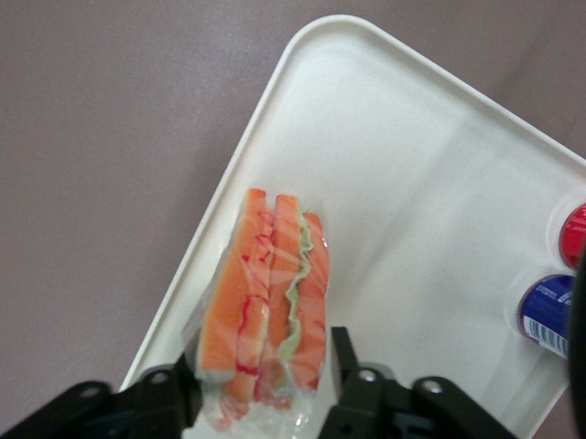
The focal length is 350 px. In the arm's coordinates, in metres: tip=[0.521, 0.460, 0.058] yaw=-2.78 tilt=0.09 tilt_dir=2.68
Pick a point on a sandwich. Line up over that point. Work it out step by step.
Sandwich: at (271, 303)
Going straight down, the gripper lands at: (274, 340)
Error right in the picture ≈ 0.000 m
Error up in the picture ≈ 0.025 m
Picture right, in the arm's axes = (cos(yaw), sin(yaw)) = (cos(-2.78), sin(-2.78)) = (-0.935, -0.354)
Picture up, in the arm's axes = (-sin(yaw), cos(yaw)) = (0.354, -0.935)
Move = error right × picture right + error up × picture up = 0.000 × (-0.935, -0.354) + 0.025 × (0.354, -0.935) = (0.009, -0.023) m
New position = tip + move = (0.521, 0.460) + (0.009, -0.023) = (0.530, 0.437) m
Length of the move = √(0.009² + (-0.023)²) = 0.025 m
Already lined up (within 0.02 m)? 0.025 ≥ 0.02, so no
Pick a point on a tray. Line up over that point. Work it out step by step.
Tray: at (430, 182)
Going straight down, the gripper lands at: (274, 340)
Error right in the picture ≈ 0.095 m
Error up in the picture ≈ 0.061 m
Picture right, in the arm's axes = (cos(yaw), sin(yaw)) = (cos(-2.78), sin(-2.78)) = (-0.935, -0.354)
Picture up, in the arm's axes = (-sin(yaw), cos(yaw)) = (0.354, -0.935)
Move = error right × picture right + error up × picture up = 0.095 × (-0.935, -0.354) + 0.061 × (0.354, -0.935) = (-0.067, -0.091) m
New position = tip + move = (0.521, 0.460) + (-0.067, -0.091) = (0.454, 0.369) m
Length of the move = √((-0.067)² + (-0.091)²) = 0.113 m
Already lined up (within 0.02 m)? 0.113 ≥ 0.02, so no
